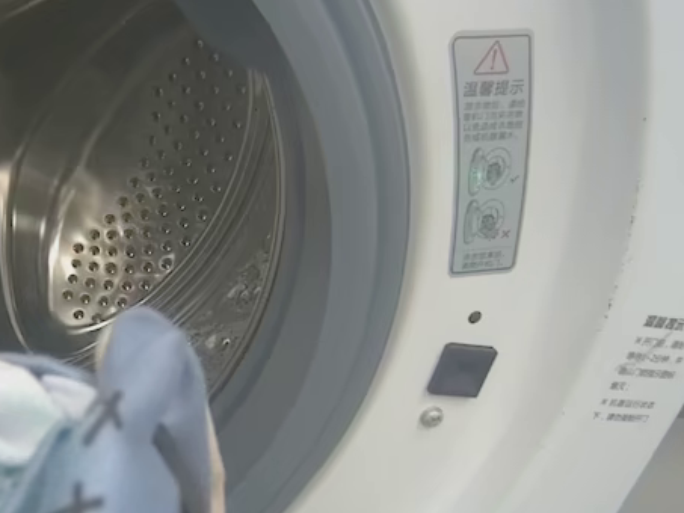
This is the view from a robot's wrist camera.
Question: Find the distance between the grey gasket at [351, 159] and the camera.
Answer: approximately 24.0 cm

Question: Distance of the spot at pixel [595, 122] from camera < 60 cm? Answer yes or no.
Answer: yes

Question: Camera distance of the spot at pixel [647, 145]?
Answer: approximately 26.6 cm

Question: Depth of the spot at pixel [678, 136] from the viewer?
Answer: approximately 27.0 cm

Question: the camera and the spot at pixel [338, 285] more than 10 cm apart? Answer yes or no.
Answer: yes

